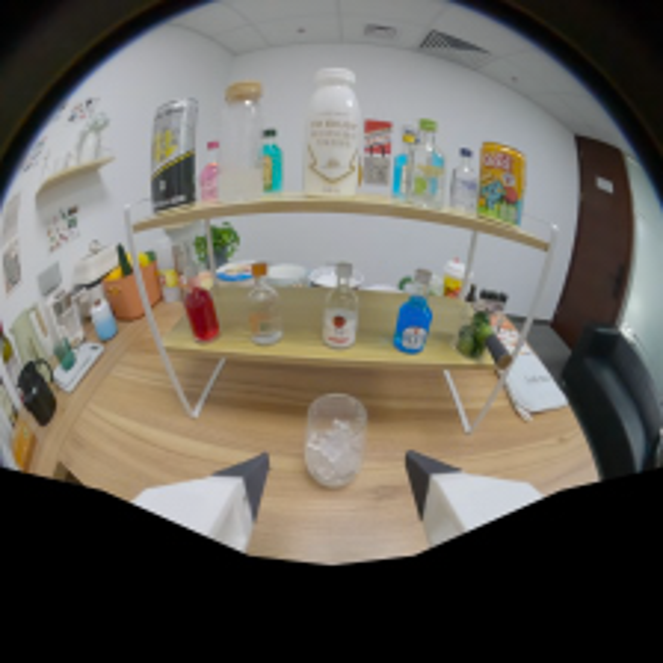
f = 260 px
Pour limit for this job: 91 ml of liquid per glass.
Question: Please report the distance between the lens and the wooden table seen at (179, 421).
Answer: 14.7 inches

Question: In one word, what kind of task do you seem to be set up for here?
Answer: Bartending

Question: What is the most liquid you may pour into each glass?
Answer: You may pour at most 91 ml into each glass.

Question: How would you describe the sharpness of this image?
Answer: Soft and slightly blurry

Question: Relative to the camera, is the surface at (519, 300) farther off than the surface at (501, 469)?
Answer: yes

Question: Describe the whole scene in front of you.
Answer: A two-tier shelf holding bottles, cans and other containers stands on a wooden table in a white-walled room. A clear glass with what looks like ice sits in front of it, between two dark-tipped gripper fingers. More items are on the counter to the left, and a dark chair and a brown door are on the right.

